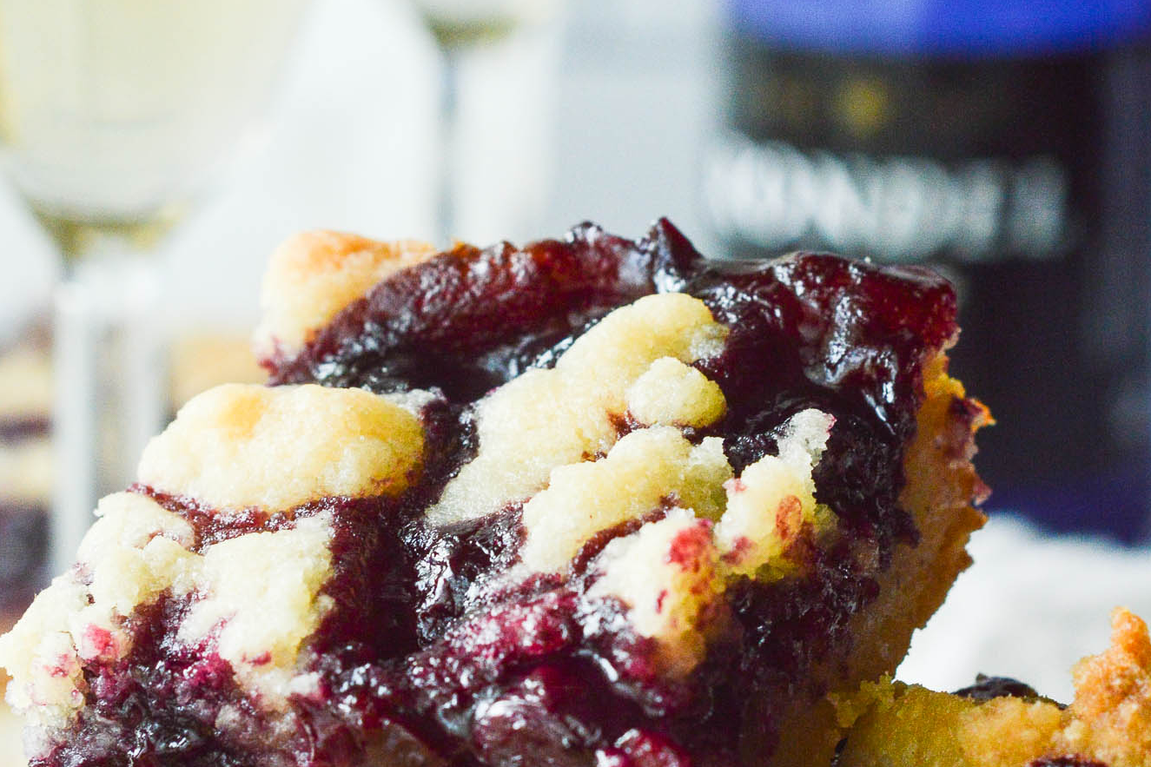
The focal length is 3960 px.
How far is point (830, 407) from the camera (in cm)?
29.7
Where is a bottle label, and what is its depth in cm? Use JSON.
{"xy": [981, 221], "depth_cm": 65.3}
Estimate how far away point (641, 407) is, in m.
0.295
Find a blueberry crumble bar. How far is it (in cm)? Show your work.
Location: (499, 565)
Edges: (31, 741), (959, 390)
Size in the image = sqrt((959 - 31)^2 + (741 - 390)^2) = 992 px
Physical size ≈ 7.3 cm
Depth = focal length * physical size / size in the image = 3960 * 7.3 / 992 = 29.1 cm
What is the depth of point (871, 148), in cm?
66.2
